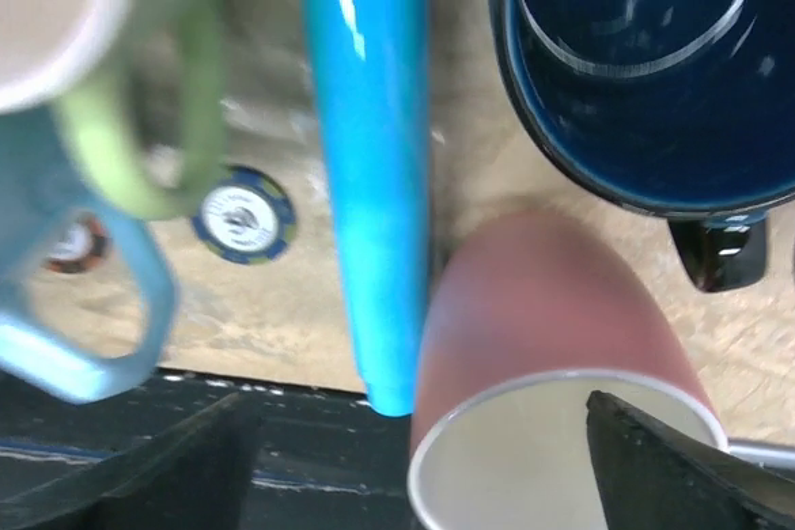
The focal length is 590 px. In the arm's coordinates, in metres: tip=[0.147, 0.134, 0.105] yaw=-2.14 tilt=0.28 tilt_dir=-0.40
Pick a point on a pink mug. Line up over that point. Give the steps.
Pink mug: pixel (545, 332)
Where the gripper would land: (422, 406)
Offset right in the picture ≈ 0.032 m
Offset up in the picture ≈ 0.020 m
Picture right, in the arm's axes = (cos(yaw), sin(yaw)) = (cos(-2.14), sin(-2.14)) = (-0.539, -0.842)
Picture up, in the arm's axes = (-sin(yaw), cos(yaw)) = (0.842, -0.539)
Move = offset right * picture right + offset up * picture up = 0.032 * (-0.539, -0.842) + 0.020 * (0.842, -0.539) = (0.000, -0.038) m
Target = tip + move = (0.147, 0.134) + (0.000, -0.038) = (0.147, 0.096) m
Length of the move = sqrt(0.000^2 + (-0.038)^2) = 0.038 m
Lined up before the move (within 0.02 m)? 0.038 >= 0.02, so no
